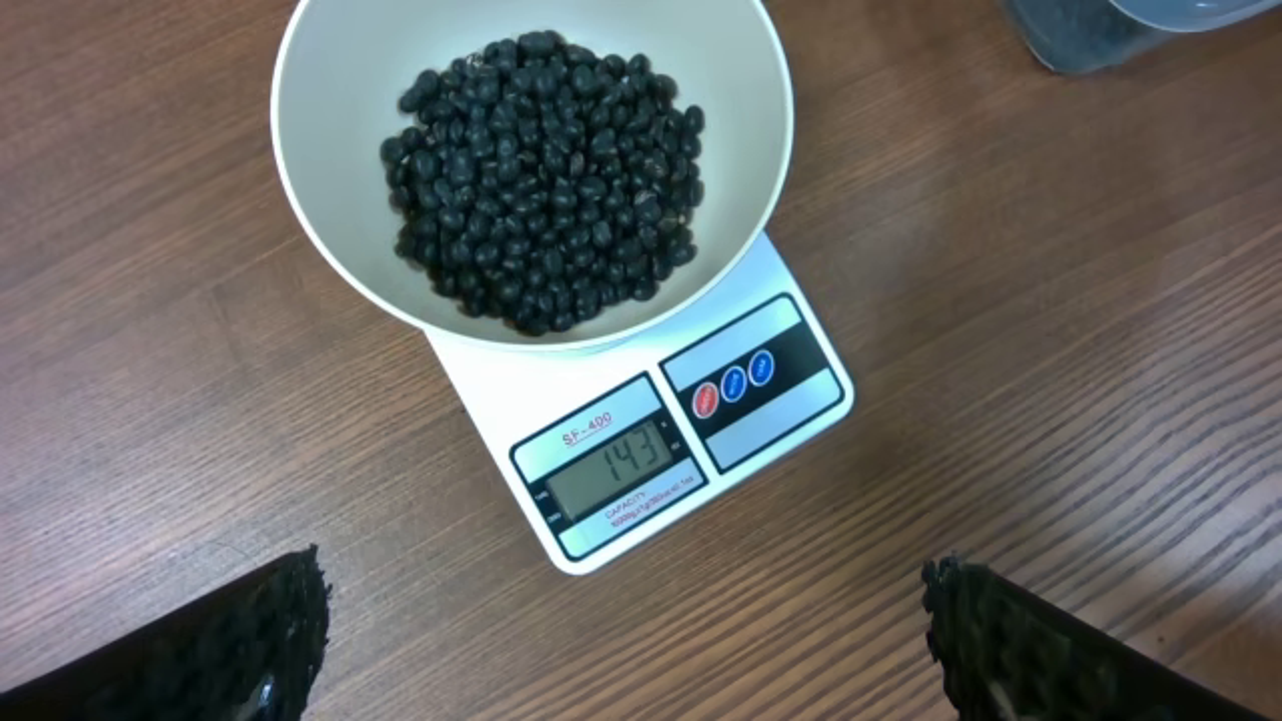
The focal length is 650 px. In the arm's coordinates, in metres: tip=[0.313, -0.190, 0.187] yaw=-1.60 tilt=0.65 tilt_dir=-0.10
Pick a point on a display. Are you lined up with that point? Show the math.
Display: pixel (633, 453)
Spot straight below the gripper: (616, 522)
Gap right in the picture ≈ 0.006 m
Gap up in the picture ≈ 0.028 m
Picture right, in the arm's axes = (cos(yaw), sin(yaw)) = (cos(-1.60), sin(-1.60)) = (-0.029, -1.000)
Picture up, in the arm's axes = (-sin(yaw), cos(yaw)) = (1.000, -0.029)
Move = gap right × picture right + gap up × picture up = 0.006 × (-0.029, -1.000) + 0.028 × (1.000, -0.029) = (0.028, -0.007) m
Target = tip + move = (0.313, -0.190) + (0.028, -0.007) = (0.341, -0.197) m
Length of the move = √(0.028² + (-0.007)²) = 0.029 m
Lined up (within 0.02 m)? 0.029 ≥ 0.02, so no
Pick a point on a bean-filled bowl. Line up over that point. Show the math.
Bean-filled bowl: pixel (535, 143)
Spot straight below the gripper: (616, 522)
Gap right in the picture ≈ -0.036 m
Gap up in the picture ≈ 0.148 m
Picture right, in the arm's axes = (cos(yaw), sin(yaw)) = (cos(-1.60), sin(-1.60)) = (-0.029, -1.000)
Picture up, in the arm's axes = (-sin(yaw), cos(yaw)) = (1.000, -0.029)
Move = gap right × picture right + gap up × picture up = -0.036 × (-0.029, -1.000) + 0.148 × (1.000, -0.029) = (0.149, 0.032) m
Target = tip + move = (0.313, -0.190) + (0.149, 0.032) = (0.462, -0.158) m
Length of the move = √(0.149² + 0.032²) = 0.152 m
Lined up already (within 0.02 m)? 0.152 ≥ 0.02, so no
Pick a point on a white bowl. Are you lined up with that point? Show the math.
White bowl: pixel (363, 43)
Spot straight below the gripper: (616, 522)
Gap right in the picture ≈ -0.098 m
Gap up in the picture ≈ 0.172 m
Picture right, in the arm's axes = (cos(yaw), sin(yaw)) = (cos(-1.60), sin(-1.60)) = (-0.029, -1.000)
Picture up, in the arm's axes = (-sin(yaw), cos(yaw)) = (1.000, -0.029)
Move = gap right × picture right + gap up × picture up = -0.098 × (-0.029, -1.000) + 0.172 × (1.000, -0.029) = (0.175, 0.093) m
Target = tip + move = (0.313, -0.190) + (0.175, 0.093) = (0.488, -0.097) m
Length of the move = √(0.175² + 0.093²) = 0.198 m
Lined up (within 0.02 m)? 0.198 ≥ 0.02, so no
